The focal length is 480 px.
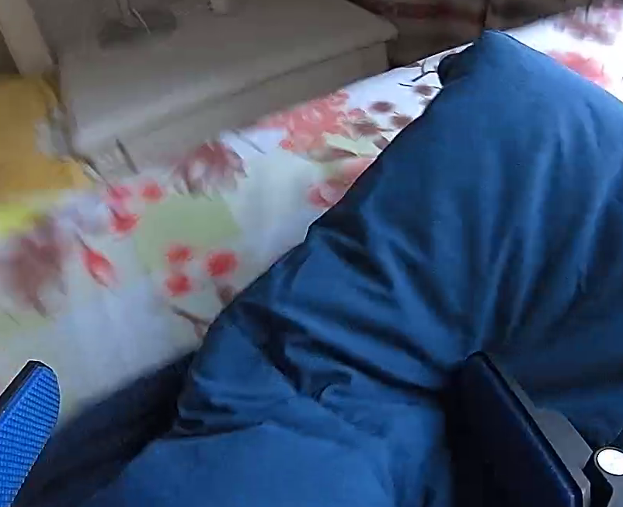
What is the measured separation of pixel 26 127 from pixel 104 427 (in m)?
0.619

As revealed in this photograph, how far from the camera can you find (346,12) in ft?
2.438

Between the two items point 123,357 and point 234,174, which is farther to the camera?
point 234,174

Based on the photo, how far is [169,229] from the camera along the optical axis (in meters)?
0.274

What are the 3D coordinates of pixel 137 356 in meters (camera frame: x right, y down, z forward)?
(-0.084, 0.051, 0.221)

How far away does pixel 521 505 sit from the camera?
3.17 inches

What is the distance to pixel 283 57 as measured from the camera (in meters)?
0.666

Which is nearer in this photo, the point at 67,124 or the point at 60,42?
the point at 67,124

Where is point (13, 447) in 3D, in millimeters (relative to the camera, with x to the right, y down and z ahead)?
(-61, 42, 81)

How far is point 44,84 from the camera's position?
72.0 centimetres

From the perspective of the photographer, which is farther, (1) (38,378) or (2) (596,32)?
(2) (596,32)

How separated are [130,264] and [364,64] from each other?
1.944ft

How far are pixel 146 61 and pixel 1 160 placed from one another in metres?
0.282

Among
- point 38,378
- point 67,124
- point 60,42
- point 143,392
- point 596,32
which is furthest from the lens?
point 60,42

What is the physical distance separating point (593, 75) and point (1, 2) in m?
0.900

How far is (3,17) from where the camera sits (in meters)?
0.661

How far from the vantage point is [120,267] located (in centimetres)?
25.7

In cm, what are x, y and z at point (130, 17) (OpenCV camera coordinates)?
(-33.4, -44.5, 78.0)

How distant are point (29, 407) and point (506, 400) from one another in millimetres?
105

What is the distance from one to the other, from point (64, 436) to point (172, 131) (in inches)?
20.79

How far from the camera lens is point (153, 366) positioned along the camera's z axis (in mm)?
217

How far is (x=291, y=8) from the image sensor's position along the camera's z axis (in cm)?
76.5

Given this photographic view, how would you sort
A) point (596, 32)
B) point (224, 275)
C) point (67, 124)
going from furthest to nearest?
1. point (67, 124)
2. point (596, 32)
3. point (224, 275)
